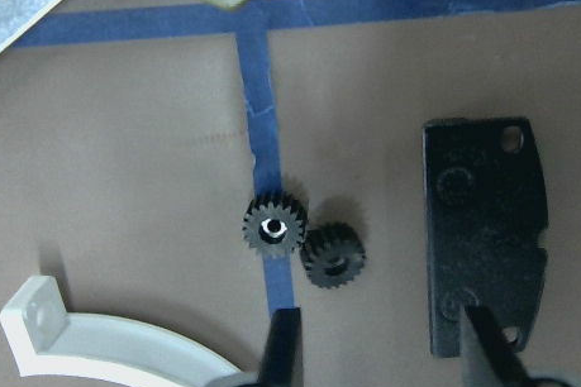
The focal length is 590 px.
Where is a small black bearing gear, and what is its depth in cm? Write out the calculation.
Location: (333, 252)
Endpoints: (304, 266), (361, 244)
Span in the image = sqrt((361 - 304)^2 + (266 - 244)^2) = 61 px
Physical span: about 2.1 cm
Depth = focal length * physical span / span in the image = 590 * 2.1 / 61 = 20.3 cm
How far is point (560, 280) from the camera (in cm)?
21.6
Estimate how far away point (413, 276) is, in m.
0.216
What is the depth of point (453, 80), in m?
0.195
